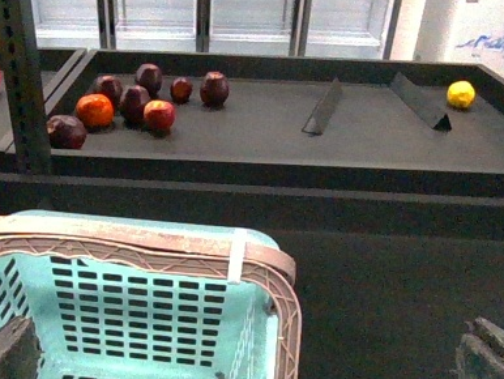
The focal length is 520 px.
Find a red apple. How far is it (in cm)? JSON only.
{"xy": [159, 113], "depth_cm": 119.8}
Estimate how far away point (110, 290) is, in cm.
56.2
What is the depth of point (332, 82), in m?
1.502
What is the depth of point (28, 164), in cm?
86.6
